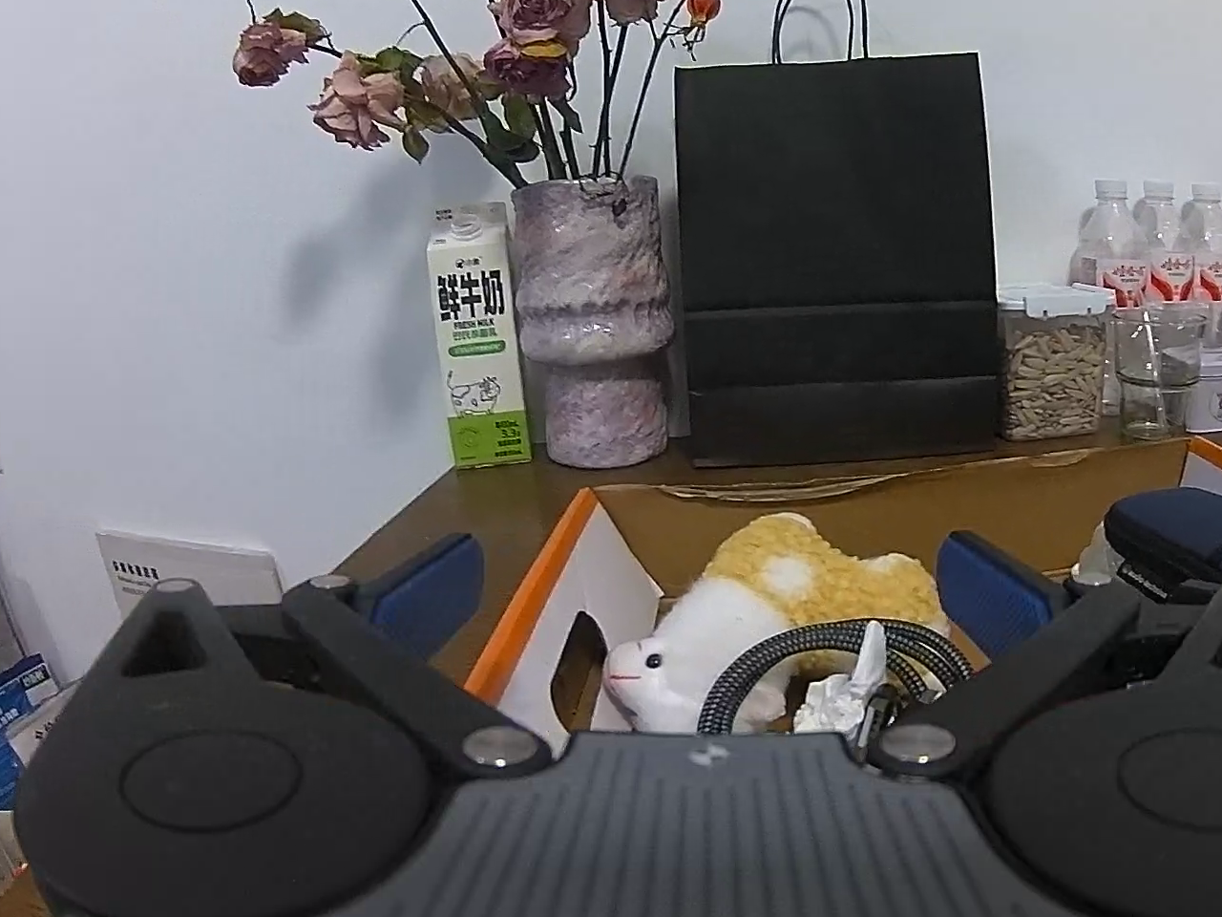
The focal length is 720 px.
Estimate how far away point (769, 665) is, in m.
0.22
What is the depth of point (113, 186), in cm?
70.7
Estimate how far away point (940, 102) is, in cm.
51.7
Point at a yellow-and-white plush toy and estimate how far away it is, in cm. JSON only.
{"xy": [772, 578], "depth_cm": 26.1}
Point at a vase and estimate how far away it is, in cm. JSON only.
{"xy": [592, 280], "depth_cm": 55.5}
